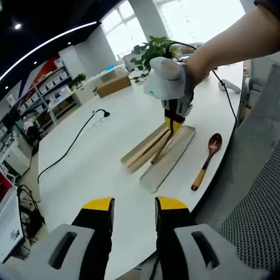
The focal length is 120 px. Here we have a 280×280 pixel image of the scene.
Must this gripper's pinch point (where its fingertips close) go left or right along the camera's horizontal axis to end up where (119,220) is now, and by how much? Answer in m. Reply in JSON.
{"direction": "left", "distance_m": 0.047}

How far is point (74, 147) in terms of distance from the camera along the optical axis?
0.555 m

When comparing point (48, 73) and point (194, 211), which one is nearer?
point (194, 211)

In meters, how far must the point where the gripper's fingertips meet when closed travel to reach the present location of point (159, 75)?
0.164

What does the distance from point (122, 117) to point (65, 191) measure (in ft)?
1.394

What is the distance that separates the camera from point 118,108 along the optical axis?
698 millimetres

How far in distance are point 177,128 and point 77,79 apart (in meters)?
3.580

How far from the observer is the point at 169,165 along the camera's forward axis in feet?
1.037

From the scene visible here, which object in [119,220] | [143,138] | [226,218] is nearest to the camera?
[226,218]

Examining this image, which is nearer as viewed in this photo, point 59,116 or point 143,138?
point 143,138

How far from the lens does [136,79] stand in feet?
2.992

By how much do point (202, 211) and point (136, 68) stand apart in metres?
1.078

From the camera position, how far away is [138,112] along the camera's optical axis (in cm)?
57.9

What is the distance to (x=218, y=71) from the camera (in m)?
0.728

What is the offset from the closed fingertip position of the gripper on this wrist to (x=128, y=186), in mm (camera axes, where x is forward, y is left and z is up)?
(188, 28, -72)

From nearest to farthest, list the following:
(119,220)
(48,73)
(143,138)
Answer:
(119,220) → (143,138) → (48,73)

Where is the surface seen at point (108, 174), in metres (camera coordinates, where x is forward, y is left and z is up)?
(0.365, 0.097, -0.107)

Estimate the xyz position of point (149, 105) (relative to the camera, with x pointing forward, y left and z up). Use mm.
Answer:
(603, -48, 174)

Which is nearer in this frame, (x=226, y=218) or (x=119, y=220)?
(x=226, y=218)

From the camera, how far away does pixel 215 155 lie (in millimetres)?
285

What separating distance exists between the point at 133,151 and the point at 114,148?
0.099m

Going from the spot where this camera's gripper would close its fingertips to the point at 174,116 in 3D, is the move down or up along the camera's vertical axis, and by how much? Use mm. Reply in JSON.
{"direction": "up", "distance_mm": 108}

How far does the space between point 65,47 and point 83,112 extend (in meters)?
5.530

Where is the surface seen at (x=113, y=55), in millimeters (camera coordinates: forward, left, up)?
(3819, 1008, 3196)

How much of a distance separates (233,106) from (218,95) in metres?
0.109

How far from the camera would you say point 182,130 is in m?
0.393

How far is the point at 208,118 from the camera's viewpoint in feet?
1.299
